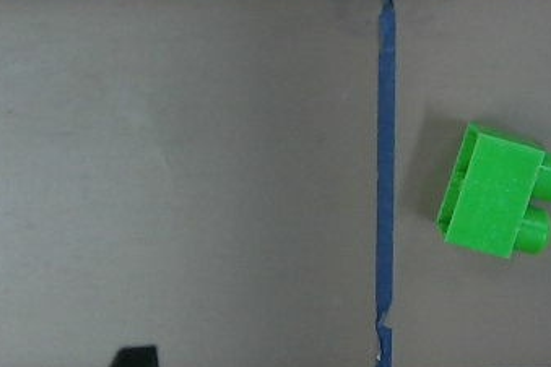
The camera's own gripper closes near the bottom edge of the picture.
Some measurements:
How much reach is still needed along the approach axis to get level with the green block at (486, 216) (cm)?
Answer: Close to 24.2 cm.
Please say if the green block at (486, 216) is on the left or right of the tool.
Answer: Right, that's it.
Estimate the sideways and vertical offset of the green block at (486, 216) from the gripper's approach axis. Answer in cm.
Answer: Move 7.1 cm right and 3.8 cm down.
